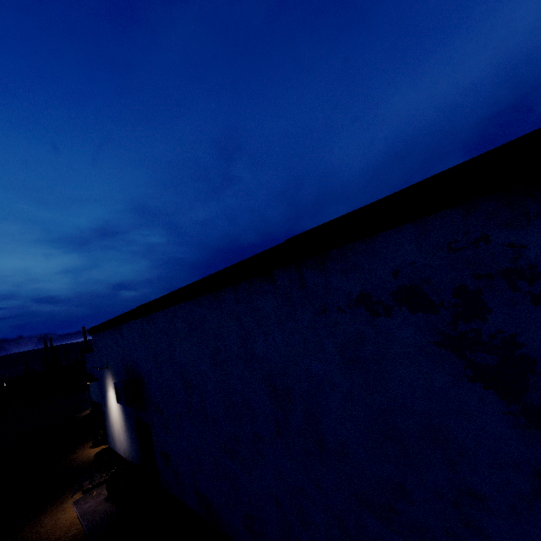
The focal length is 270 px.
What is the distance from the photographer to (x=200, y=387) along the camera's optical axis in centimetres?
482

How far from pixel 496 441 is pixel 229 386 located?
325 cm

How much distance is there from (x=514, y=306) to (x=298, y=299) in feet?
6.04

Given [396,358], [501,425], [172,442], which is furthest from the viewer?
[172,442]

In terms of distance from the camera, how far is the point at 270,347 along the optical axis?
11.4 feet

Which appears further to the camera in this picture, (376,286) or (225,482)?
(225,482)

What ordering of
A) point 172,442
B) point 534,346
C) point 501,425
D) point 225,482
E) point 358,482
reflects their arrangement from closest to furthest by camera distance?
point 534,346 < point 501,425 < point 358,482 < point 225,482 < point 172,442

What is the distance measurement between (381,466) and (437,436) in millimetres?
686

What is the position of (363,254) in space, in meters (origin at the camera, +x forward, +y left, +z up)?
(2.53, -0.86, 0.15)

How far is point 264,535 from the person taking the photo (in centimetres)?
389

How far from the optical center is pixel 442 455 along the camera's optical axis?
219 cm

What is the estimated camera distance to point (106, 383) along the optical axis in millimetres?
9336

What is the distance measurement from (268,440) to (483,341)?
9.62 ft

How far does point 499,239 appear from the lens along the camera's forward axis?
1.84 metres

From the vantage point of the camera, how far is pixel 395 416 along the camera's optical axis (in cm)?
243

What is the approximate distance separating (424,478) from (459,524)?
0.35m

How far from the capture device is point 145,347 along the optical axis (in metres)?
6.51

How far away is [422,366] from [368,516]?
174 centimetres

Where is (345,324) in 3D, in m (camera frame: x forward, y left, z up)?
(2.71, -0.75, -0.54)

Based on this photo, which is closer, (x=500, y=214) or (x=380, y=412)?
(x=500, y=214)

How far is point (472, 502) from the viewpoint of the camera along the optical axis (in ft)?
6.80

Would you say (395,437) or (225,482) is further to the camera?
(225,482)

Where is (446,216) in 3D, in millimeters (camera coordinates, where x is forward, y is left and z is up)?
(2043, -1331, 405)
